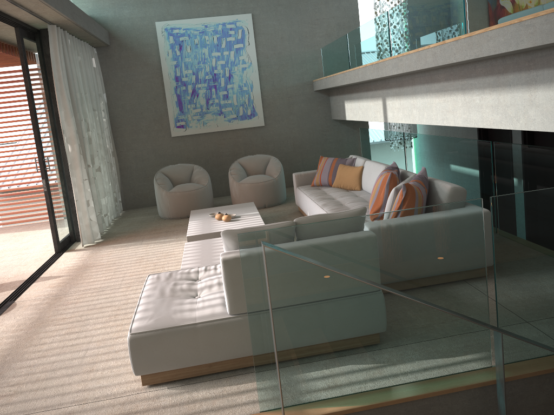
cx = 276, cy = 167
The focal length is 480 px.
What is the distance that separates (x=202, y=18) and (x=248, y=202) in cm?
372

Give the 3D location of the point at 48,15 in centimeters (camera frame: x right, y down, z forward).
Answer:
(-271, -181, 567)

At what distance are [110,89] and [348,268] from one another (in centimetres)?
713

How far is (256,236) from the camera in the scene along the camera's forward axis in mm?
2425

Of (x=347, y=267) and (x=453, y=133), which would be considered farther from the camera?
(x=453, y=133)

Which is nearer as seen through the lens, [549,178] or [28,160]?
[549,178]

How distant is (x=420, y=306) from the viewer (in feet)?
8.52

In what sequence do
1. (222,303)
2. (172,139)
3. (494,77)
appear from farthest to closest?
(172,139), (494,77), (222,303)

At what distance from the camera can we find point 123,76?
8.52 m

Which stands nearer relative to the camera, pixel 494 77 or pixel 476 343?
pixel 476 343

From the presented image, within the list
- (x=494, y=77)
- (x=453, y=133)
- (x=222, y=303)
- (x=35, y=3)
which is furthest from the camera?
(x=453, y=133)

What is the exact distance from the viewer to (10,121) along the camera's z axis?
8.39 metres

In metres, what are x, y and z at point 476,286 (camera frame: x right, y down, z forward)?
(1.10, 0.65, 2.63)

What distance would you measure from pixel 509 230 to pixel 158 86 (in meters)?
7.14

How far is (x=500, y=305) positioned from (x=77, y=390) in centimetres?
257

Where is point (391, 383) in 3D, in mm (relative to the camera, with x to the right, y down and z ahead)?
(629, 1188, 2627)

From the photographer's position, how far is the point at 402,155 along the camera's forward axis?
7.28 meters

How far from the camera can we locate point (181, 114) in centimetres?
871

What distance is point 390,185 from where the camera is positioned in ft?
14.6

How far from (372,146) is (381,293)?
6.21 meters

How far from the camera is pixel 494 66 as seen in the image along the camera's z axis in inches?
152

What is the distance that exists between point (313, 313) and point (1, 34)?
6123mm

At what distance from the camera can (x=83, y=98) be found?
7009 millimetres
